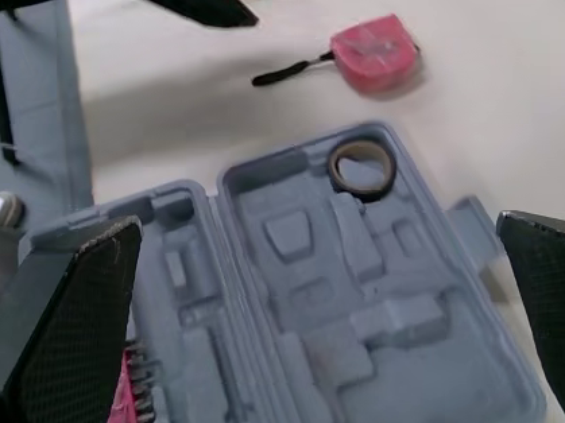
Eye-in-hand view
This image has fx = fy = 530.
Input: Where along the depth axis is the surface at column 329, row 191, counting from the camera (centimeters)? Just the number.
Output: 33.8
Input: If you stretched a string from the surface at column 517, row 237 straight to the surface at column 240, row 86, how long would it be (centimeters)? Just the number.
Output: 32.5
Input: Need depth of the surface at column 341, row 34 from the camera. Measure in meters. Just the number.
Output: 0.391
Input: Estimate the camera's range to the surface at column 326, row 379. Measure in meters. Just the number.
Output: 0.281
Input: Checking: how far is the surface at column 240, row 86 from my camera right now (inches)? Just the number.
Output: 15.5
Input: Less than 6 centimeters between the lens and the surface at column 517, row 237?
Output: no
